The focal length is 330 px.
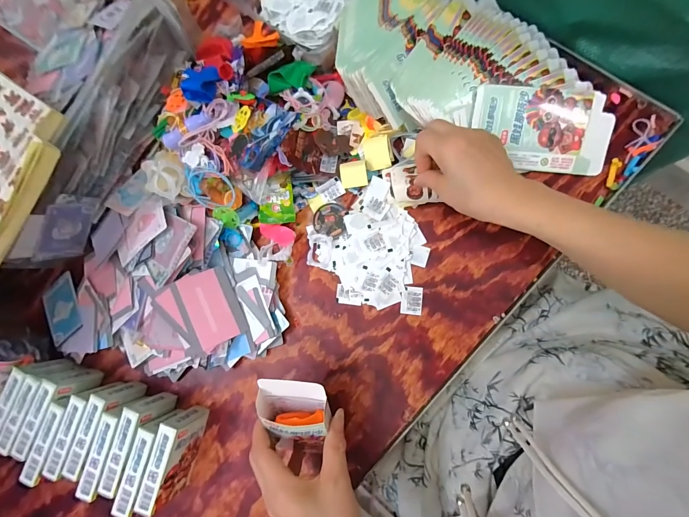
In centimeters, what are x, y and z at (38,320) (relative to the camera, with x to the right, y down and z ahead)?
(-45.3, 9.2, 48.6)

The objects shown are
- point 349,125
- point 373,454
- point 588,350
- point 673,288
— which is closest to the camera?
point 673,288

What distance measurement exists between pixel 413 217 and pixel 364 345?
6.42 inches

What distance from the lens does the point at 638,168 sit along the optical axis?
13.91 inches

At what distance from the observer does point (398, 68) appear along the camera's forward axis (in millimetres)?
351

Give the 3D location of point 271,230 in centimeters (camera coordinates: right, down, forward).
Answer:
(-9.1, -3.5, 41.4)

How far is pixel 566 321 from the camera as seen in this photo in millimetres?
396

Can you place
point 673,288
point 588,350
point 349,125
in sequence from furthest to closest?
point 349,125 → point 588,350 → point 673,288

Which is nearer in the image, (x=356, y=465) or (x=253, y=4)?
(x=356, y=465)

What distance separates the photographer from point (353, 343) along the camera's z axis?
39.0 centimetres

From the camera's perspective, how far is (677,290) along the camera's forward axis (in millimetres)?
261

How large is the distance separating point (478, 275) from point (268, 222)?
0.860 feet

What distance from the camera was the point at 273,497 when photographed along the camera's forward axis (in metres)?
0.285

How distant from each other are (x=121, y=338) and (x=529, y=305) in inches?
20.47

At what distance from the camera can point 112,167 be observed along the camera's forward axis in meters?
0.441

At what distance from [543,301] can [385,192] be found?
23.5 cm

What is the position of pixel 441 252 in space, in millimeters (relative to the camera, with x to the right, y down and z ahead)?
(114, -6, 385)

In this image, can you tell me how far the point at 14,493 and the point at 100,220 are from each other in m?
0.381

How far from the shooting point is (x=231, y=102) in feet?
1.240

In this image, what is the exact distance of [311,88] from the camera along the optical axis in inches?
15.95

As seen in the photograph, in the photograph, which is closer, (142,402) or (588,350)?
(588,350)

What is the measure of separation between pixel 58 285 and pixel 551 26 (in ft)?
2.358

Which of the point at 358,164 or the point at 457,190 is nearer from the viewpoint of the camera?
the point at 457,190
